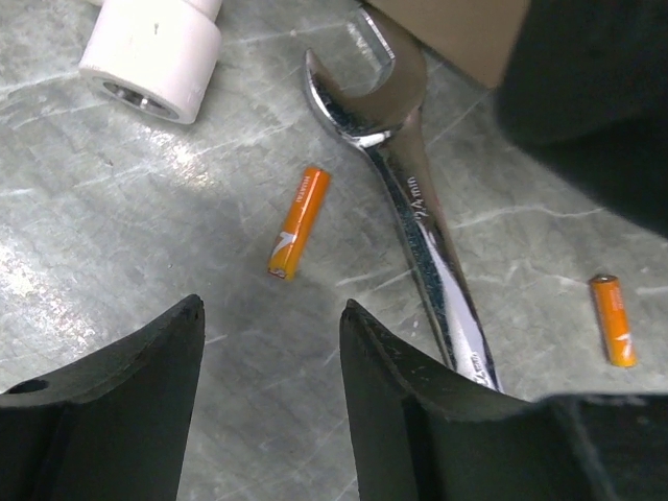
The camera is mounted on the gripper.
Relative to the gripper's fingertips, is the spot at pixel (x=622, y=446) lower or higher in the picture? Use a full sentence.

The spot at pixel (x=622, y=446) is lower in the picture.

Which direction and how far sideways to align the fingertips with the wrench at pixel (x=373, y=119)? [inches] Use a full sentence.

Laterally, the wrench at pixel (x=373, y=119) lies away from the gripper tips by 1.5in to the right.

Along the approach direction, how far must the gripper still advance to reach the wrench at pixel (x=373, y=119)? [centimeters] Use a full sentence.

Moving straight along its axis, the tool tip reaches the level of the wrench at pixel (x=373, y=119) after 6.8cm.

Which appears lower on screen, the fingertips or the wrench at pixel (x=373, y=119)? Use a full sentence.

In the frame, the fingertips appear lower than the wrench at pixel (x=373, y=119).

